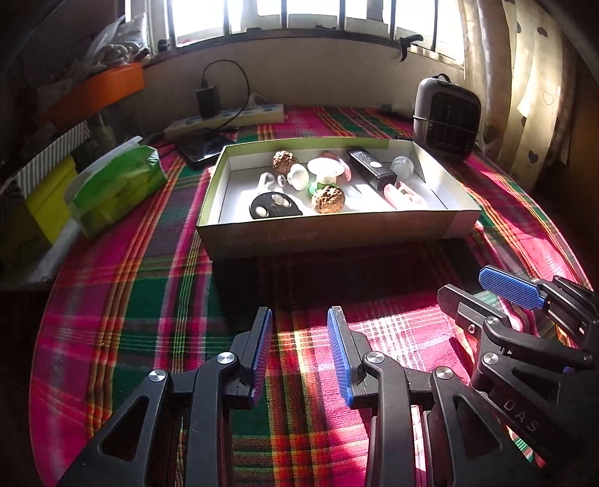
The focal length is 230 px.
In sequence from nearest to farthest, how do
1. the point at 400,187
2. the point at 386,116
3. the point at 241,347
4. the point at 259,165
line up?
the point at 241,347 < the point at 400,187 < the point at 259,165 < the point at 386,116

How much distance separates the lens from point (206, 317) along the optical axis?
143mm

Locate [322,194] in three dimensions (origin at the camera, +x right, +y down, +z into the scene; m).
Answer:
(0.019, -0.050, 0.187)

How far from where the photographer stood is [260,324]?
10.0 cm

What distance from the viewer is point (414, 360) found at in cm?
12.0

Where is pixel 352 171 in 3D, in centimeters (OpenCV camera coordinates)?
(6.2, -9.8, 25.4)

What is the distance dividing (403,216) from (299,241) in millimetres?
79

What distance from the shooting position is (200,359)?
124 millimetres

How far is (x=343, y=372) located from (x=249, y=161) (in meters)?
0.25

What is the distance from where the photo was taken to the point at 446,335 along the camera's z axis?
128mm

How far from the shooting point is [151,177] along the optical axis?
0.751 feet

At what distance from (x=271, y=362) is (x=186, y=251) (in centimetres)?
11.9

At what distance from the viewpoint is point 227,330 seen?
13.8 centimetres

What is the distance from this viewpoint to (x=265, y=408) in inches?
4.19

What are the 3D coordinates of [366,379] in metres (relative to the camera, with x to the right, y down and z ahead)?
(0.024, 0.044, 0.070)

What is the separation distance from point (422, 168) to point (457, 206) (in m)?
0.08

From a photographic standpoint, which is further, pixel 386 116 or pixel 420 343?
pixel 386 116

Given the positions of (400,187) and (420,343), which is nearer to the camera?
(420,343)

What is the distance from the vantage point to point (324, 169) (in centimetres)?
19.9

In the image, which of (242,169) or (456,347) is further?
(242,169)

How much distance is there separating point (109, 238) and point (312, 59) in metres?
0.56

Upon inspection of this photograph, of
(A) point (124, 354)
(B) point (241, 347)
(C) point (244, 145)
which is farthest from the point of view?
(C) point (244, 145)

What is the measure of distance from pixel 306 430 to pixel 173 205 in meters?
0.25
